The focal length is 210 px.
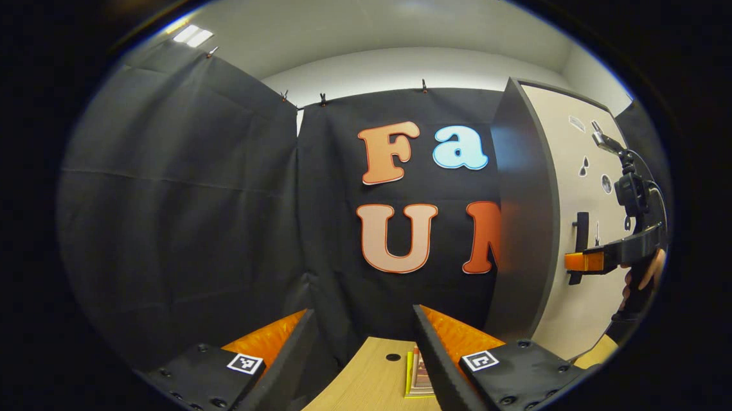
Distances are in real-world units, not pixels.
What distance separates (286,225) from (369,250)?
1.223ft

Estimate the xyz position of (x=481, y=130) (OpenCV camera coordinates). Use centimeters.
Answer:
(51.3, -38.7, 76.2)

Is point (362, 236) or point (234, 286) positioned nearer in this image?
point (234, 286)

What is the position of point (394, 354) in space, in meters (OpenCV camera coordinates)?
(0.120, 0.674, 0.616)

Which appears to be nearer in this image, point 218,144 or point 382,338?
point 218,144

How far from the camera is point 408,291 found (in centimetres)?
77.3

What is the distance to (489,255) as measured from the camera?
2.213 ft

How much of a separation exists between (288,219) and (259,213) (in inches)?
6.39

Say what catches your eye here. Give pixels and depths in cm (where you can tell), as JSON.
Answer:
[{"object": "pale wooden table", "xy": [362, 401]}, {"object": "book", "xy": [419, 379]}, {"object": "cabinet", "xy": [523, 209], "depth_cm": 39.9}]

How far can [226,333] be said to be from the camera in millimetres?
435

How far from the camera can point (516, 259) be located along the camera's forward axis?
1.379 feet

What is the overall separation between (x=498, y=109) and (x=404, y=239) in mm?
647

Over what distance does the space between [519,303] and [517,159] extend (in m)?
0.410

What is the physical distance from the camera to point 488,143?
29.25 inches

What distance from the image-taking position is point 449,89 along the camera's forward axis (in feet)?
2.792

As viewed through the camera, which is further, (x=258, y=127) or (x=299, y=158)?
(x=299, y=158)

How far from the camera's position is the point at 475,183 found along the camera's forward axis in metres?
0.733

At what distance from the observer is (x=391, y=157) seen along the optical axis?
0.872 m
